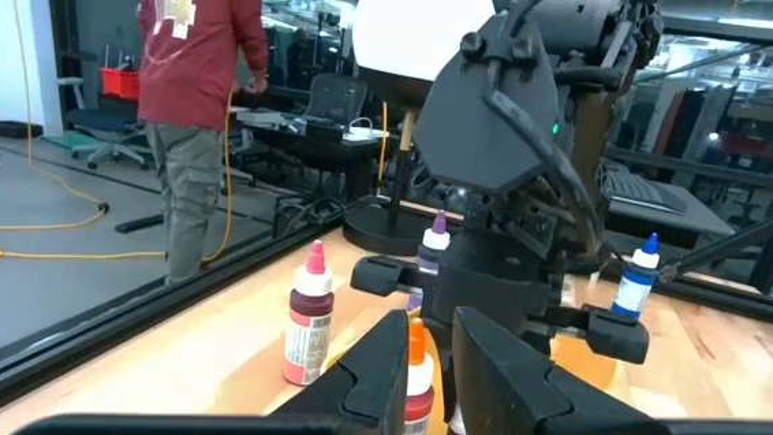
How far must I push the gripper forward so the fingertips line up with the bottle at (x=312, y=296), in metres? Answer in JSON.
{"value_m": 0.208}
How far left/right must the TCP travel to sit in line with the bottle at (x=312, y=296), in metres? Answer in JSON. Positive means left.
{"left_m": 0.073}
